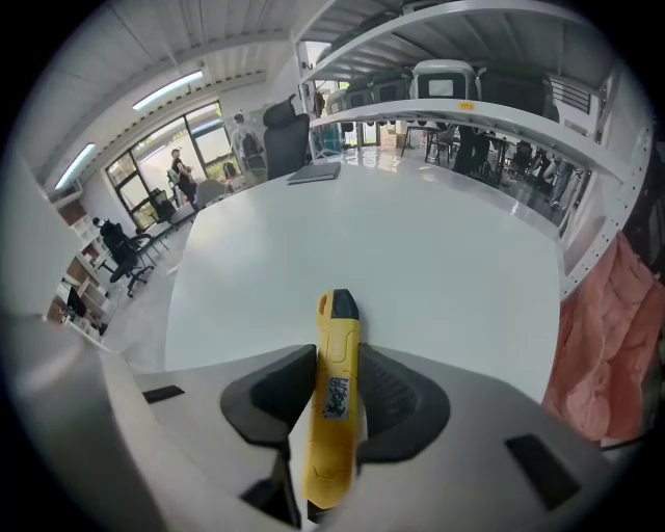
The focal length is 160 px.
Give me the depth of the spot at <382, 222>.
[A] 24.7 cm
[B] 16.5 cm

A

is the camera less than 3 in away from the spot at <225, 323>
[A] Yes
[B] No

B

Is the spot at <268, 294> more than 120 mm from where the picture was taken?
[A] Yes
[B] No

A

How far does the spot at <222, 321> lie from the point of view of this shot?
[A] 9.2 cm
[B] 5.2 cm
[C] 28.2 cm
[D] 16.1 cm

D

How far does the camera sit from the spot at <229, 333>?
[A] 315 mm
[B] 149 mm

B

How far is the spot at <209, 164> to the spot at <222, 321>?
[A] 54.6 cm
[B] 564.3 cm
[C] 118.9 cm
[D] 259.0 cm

B

